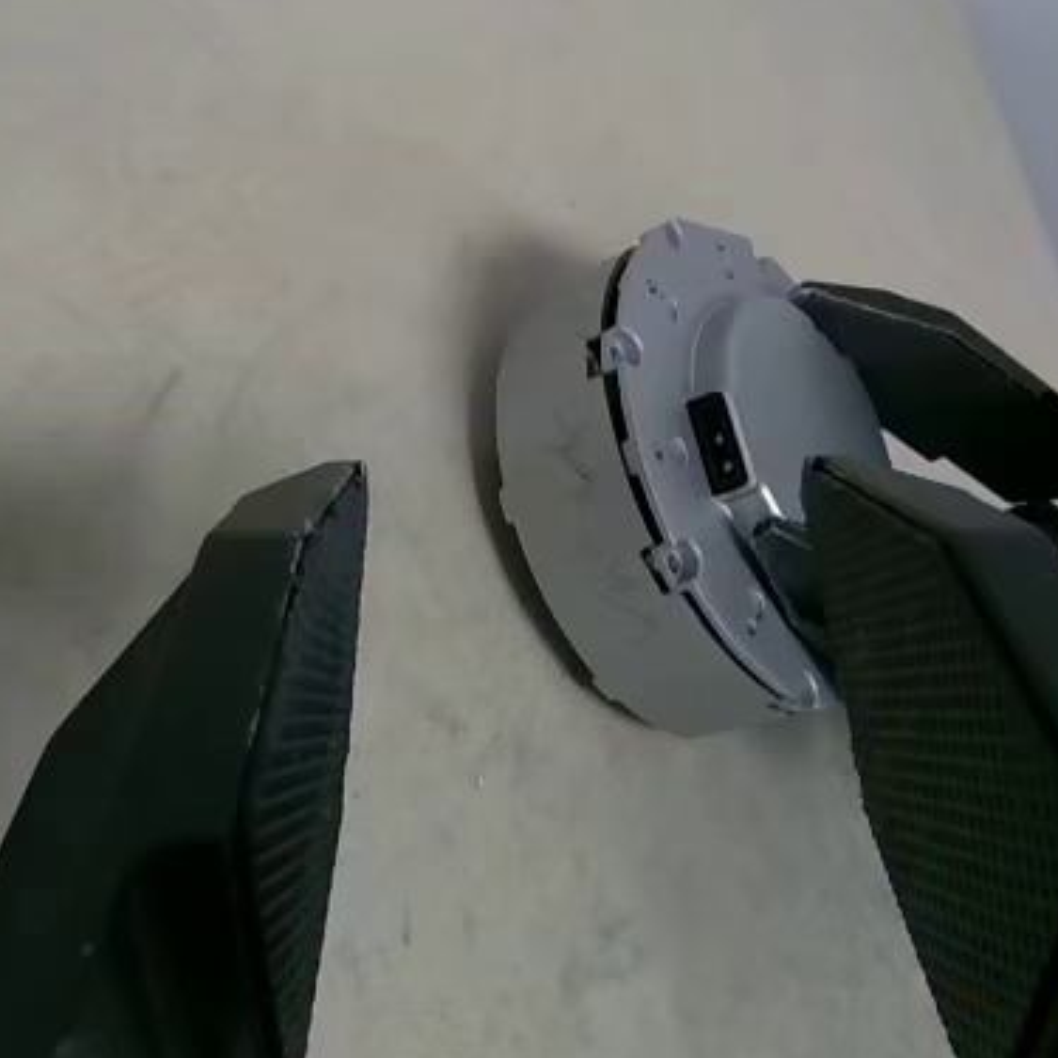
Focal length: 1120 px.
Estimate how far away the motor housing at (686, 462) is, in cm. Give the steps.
True span ≈ 7.4 cm
Edges: (600, 289), (811, 710)
Span in the image = √((811 - 600)² + (710 - 289)²) = 471 px
Depth = focal length · true span / span in the image = 1120 · 7.4 / 471 = 17.6 cm
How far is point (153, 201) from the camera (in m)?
0.164
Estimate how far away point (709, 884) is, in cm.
19.2
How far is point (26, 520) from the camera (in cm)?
12.9
